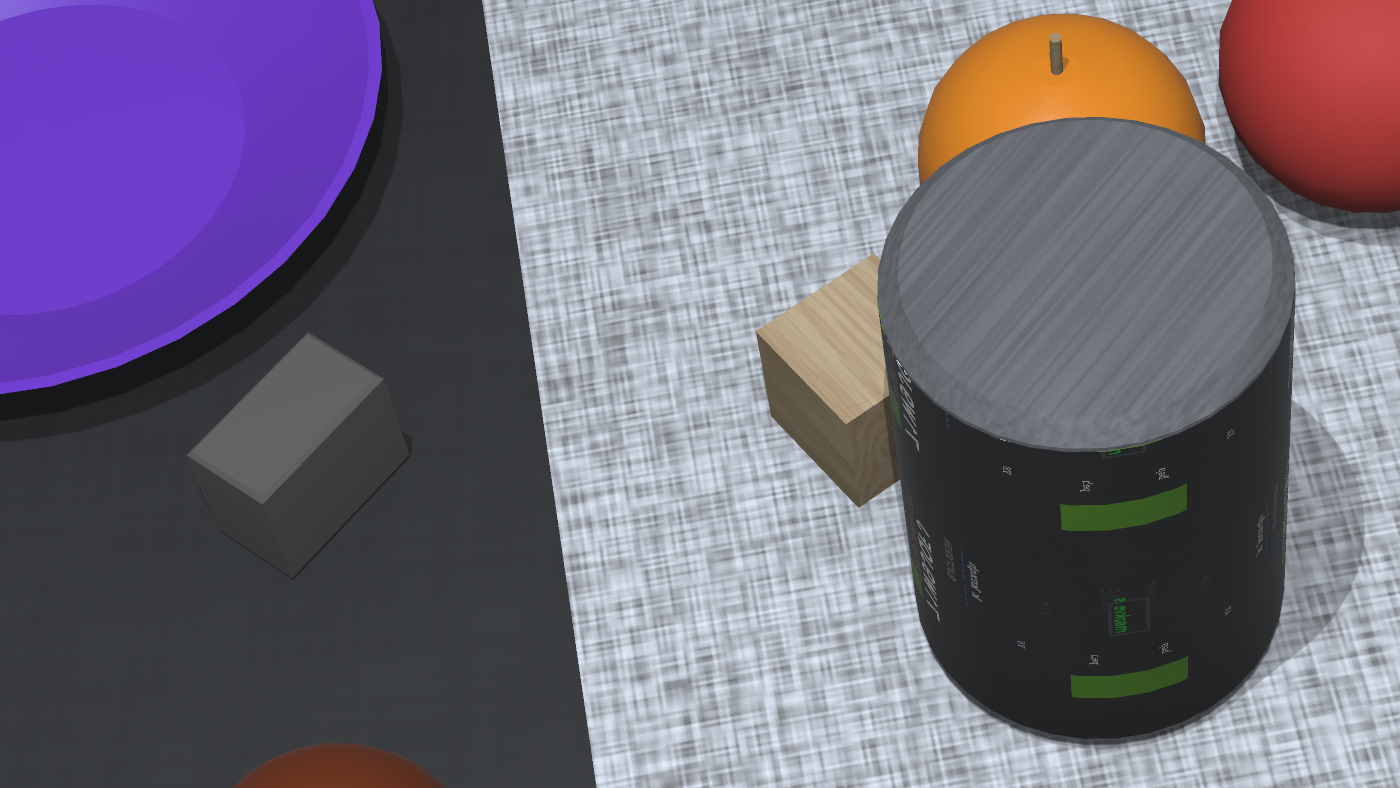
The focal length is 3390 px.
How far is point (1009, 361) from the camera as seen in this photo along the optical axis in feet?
1.933

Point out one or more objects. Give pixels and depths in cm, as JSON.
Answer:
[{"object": "block", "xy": [299, 454], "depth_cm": 69.5}]

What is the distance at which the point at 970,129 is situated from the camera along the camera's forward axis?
69.8 cm

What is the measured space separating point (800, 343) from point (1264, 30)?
117 millimetres

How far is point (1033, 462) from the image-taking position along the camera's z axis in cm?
58.8

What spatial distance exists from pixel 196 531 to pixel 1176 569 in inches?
8.75

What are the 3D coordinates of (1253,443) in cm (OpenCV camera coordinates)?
(9.8, 0.9, 60.2)

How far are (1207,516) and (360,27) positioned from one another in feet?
0.848

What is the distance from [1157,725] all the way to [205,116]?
0.895ft

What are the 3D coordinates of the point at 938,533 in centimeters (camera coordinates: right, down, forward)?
(4.4, 2.6, 63.1)

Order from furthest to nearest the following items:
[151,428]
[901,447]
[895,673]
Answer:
[151,428] > [895,673] > [901,447]

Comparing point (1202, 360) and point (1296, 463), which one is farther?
point (1296, 463)

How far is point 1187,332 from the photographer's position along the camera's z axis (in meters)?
0.588

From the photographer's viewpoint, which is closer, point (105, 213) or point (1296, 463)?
point (1296, 463)

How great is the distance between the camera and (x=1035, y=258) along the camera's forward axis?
601 millimetres

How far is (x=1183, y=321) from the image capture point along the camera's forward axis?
0.590 m

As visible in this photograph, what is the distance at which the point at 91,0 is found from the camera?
813 mm

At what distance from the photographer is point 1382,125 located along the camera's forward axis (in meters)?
0.693
